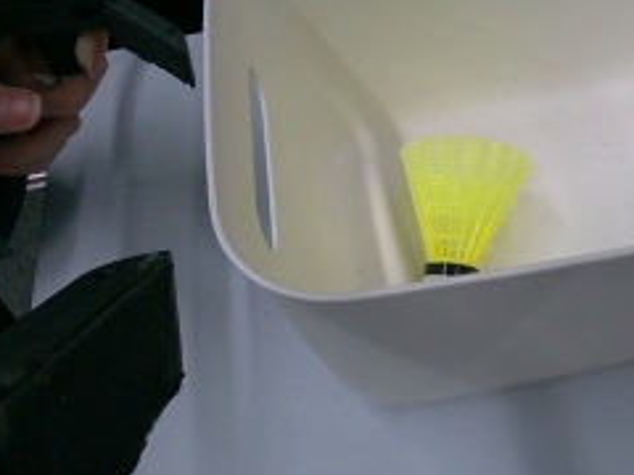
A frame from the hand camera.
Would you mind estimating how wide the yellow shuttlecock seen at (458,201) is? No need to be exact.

Roughly 5 centimeters.

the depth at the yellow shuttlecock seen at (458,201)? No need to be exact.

Roughly 27 centimeters.

